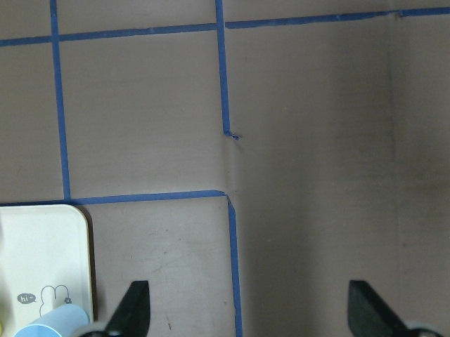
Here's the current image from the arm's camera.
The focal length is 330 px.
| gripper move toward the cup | Left 23.1 centimeters, down 17.5 centimeters, forward 25.8 centimeters. |
